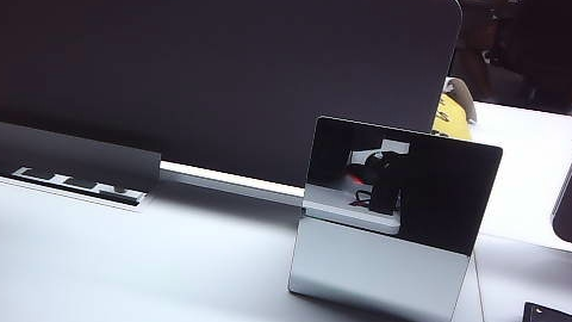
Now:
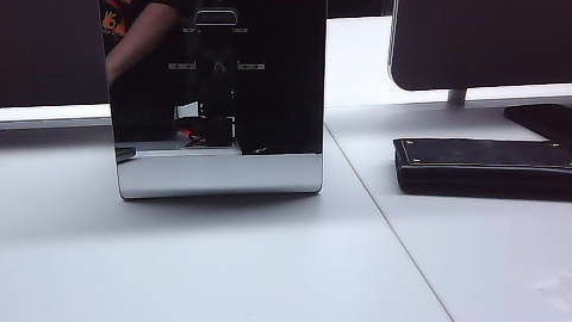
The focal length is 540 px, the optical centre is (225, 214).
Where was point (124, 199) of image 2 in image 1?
[290, 292]
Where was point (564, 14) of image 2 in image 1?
out of view
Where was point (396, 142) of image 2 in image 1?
[526, 305]
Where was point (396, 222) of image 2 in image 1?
out of view
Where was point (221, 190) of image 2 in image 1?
[365, 307]
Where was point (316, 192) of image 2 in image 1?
out of view
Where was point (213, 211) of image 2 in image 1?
out of view
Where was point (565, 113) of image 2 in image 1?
out of view
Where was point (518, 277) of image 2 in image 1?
out of view
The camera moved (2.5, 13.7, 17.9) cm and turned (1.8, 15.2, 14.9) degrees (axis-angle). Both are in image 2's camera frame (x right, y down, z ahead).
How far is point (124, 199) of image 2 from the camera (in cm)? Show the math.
Same point in image 1: (290, 292)
Lens distortion: small
With the camera's turn undone = (290, 292) rotated by (-1.8, -15.2, -14.9) degrees = (168, 308)
Disparity in y = 308 − 199 = 109 px
Pixels from centre = 308 − 214 = 94 px
Depth = (focal length × move down − pixels from centre × move ahead) ÷ disparity = (540 × 13.7 − 94 × 17.9) ÷ 109 = (7398 − 1682.6) ÷ 109 = 5715.4 ÷ 109 = 52.4 cm
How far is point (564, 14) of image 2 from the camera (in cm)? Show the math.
Same point in image 1: out of view, so can't triangulate
Depth ≈ 71.0 cm
